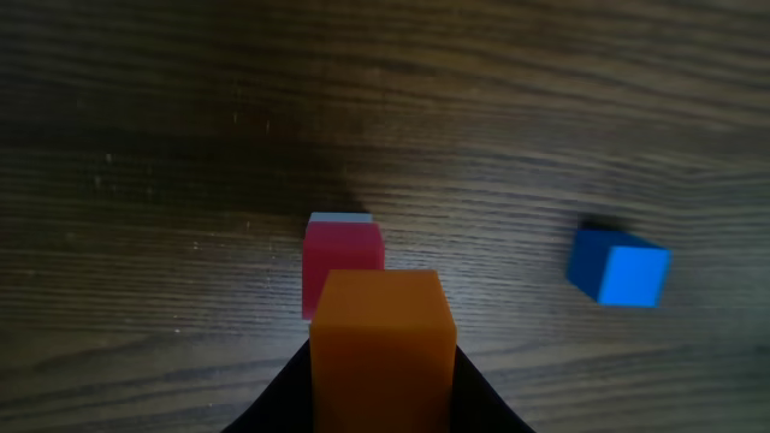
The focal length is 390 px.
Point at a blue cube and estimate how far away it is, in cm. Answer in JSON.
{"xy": [619, 264], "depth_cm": 15.8}
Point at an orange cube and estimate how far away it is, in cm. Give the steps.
Pixel: (383, 331)
Endpoints: (311, 351), (454, 351)
Apparent span = 454 - 311 = 143 px
True span: about 2.7 cm
Depth = focal length * true span / apparent span = 390 * 2.7 / 143 = 7.4 cm
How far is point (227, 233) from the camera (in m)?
0.169
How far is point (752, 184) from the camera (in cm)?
18.3
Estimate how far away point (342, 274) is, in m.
0.092
